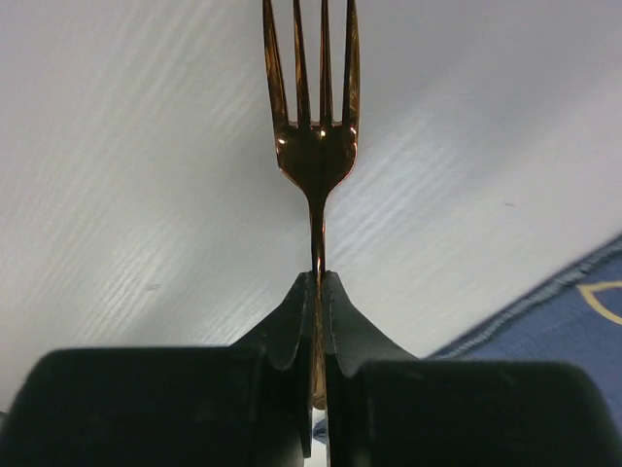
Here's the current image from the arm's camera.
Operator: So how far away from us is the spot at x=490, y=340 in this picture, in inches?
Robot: 7.9
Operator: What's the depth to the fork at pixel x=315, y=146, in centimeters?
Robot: 12.6
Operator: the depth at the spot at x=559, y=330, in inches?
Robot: 7.7
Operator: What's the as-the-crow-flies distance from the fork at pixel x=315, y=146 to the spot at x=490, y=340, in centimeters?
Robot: 14.6
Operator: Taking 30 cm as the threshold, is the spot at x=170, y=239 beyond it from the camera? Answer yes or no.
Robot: No
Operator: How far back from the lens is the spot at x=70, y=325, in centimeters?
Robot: 19.7
